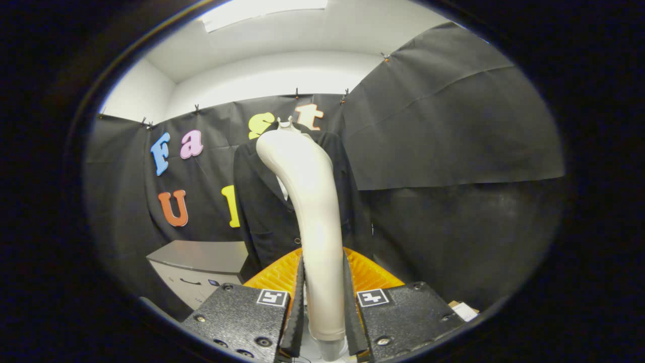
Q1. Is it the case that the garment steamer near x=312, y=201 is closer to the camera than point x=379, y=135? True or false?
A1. True

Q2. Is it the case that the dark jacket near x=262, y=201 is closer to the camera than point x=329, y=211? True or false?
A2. False

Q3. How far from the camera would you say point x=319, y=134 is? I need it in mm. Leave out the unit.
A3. 593

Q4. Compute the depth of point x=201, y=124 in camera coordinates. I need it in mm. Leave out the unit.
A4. 826

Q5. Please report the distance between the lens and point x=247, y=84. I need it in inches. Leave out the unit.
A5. 37.8

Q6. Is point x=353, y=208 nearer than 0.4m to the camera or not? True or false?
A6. False

